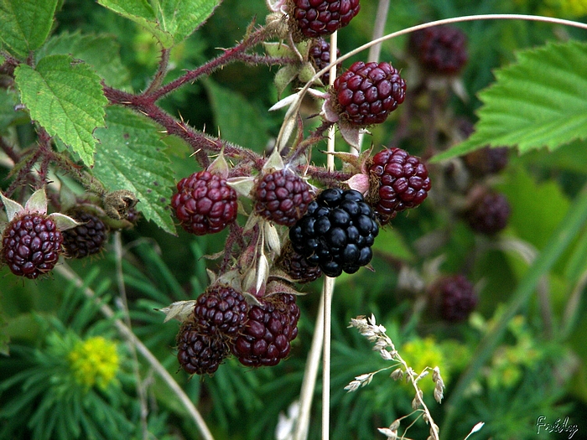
Prompt: The blackberry at (336, 232) or the green leaf at (135, 163): which one is nearer the camera?
1. the blackberry
2. the green leaf
Response: 1

Prompt: How far should the jaws open to grab the yellow flower at (94, 362)?
1. 14.1 cm
2. 1.4 cm
3. 6.6 cm
4. 3.1 cm
Response: 2

Prompt: Range to the berry cluster at (236, 330)?
1. 10.1 cm
2. 34.3 cm
3. 5.5 cm
4. 18.7 cm
Response: 4

Prompt: Does the blackberry at (336, 232) stretch wider than 3 cm?
1. No
2. Yes
Response: 1

Prompt: how long the berry cluster at (236, 330) in real life
1. 1.0 cm
2. 1.6 cm
3. 2.6 cm
Response: 3

Prompt: Give the 3D distance separating the berry cluster at (236, 330) and the dried sepal at (179, 310).
1. 3.3 cm
2. 1.6 cm
Response: 2

